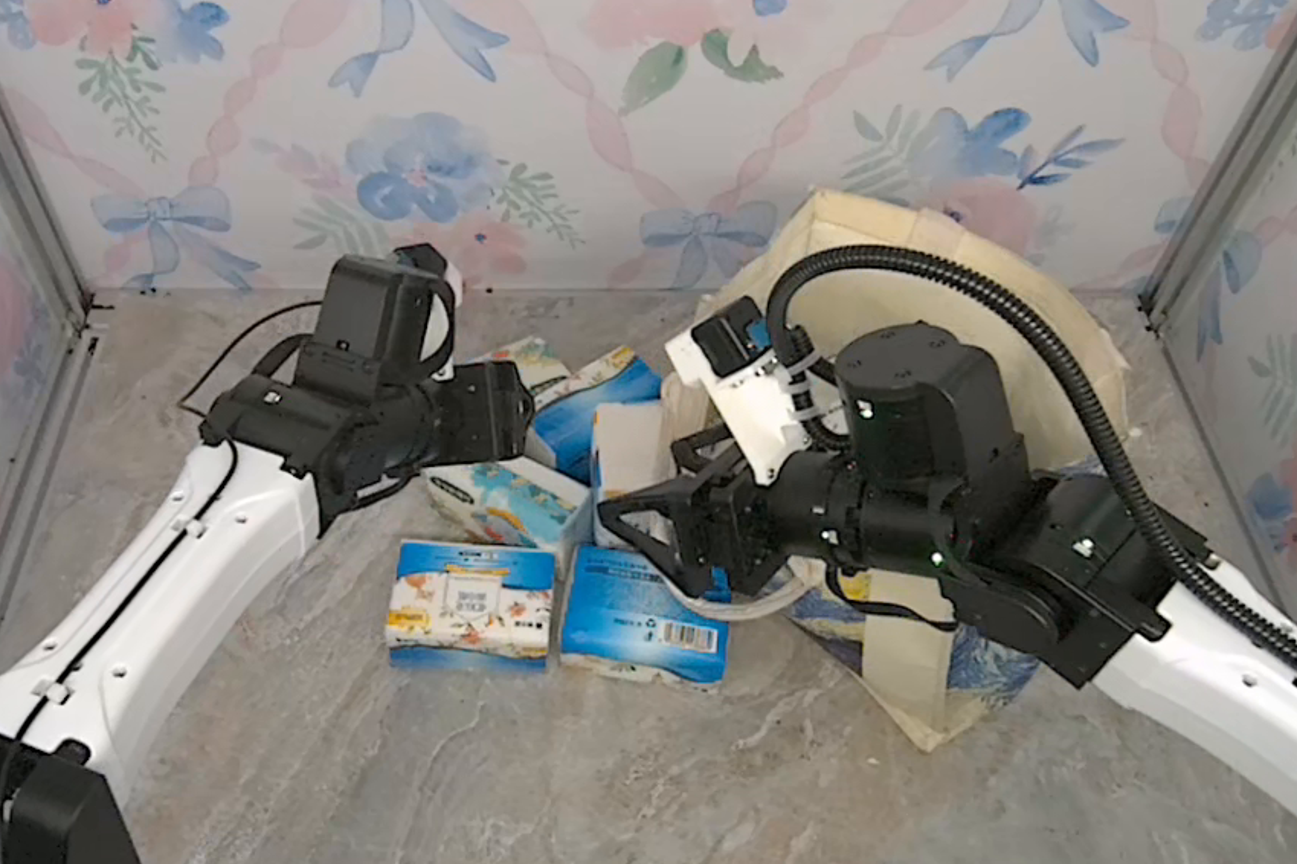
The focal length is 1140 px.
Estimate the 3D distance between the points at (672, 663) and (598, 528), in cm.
12.9
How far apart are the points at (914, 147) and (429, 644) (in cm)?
67.8
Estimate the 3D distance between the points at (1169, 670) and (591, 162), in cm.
79.9
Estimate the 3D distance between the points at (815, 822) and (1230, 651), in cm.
48.1
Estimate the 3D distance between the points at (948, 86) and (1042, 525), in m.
0.695
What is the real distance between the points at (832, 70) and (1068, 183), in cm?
29.5
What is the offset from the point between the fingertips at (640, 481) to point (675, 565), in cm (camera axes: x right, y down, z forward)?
1.3, 4.1, -7.4
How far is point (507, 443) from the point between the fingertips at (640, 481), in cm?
11.1
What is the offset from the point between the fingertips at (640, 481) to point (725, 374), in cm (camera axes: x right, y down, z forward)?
3.7, -6.1, -9.5
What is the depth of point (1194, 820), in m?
0.885
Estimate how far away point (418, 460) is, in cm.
71.6
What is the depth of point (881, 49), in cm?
105.3
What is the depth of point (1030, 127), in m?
1.113
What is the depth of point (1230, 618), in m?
0.468
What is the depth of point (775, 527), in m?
0.601
